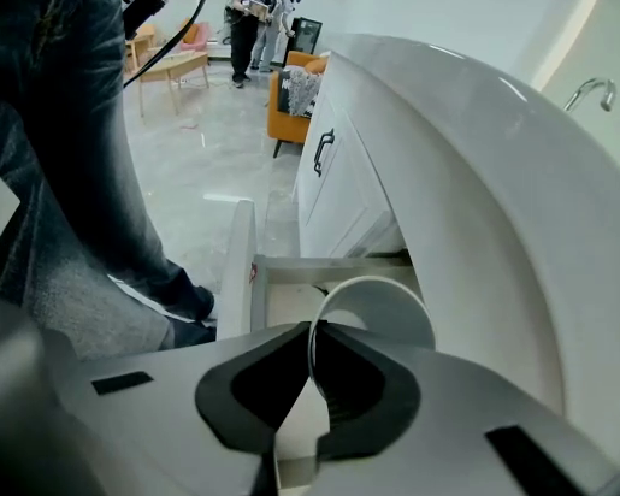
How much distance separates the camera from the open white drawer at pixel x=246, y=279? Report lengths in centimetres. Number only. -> 13.3
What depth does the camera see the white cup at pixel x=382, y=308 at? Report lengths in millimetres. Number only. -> 125
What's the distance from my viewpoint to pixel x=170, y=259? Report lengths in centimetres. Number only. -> 71.3
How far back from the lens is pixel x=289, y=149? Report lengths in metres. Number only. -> 1.229
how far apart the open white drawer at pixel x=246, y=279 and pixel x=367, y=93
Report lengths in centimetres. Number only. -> 31.0
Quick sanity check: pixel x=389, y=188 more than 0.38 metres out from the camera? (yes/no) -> no
